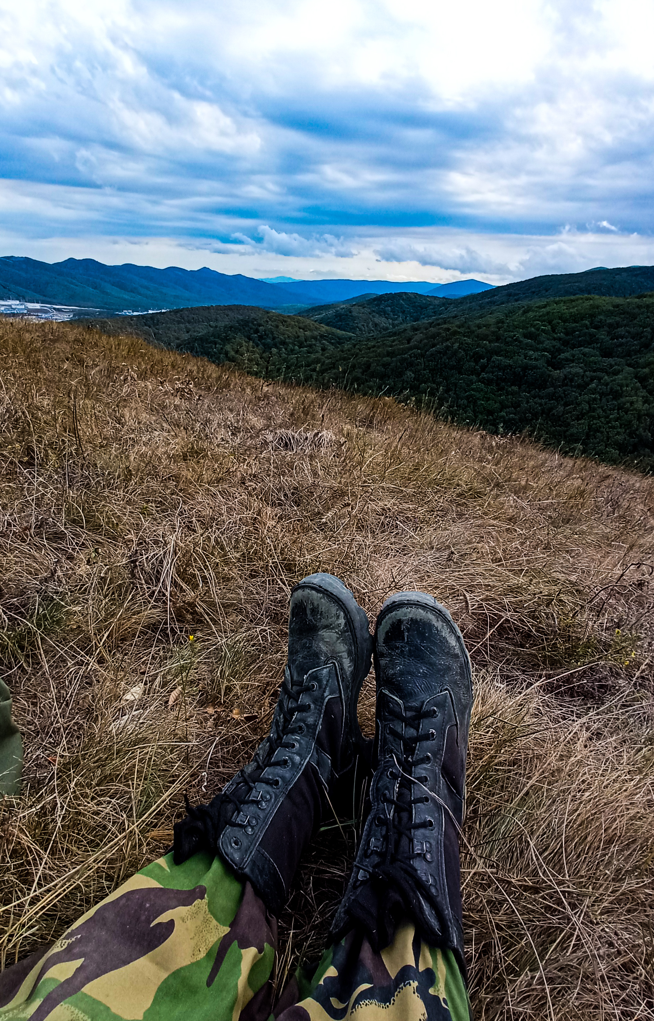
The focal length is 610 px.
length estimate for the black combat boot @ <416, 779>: 13.0 inches
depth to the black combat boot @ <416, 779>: 22.1 inches
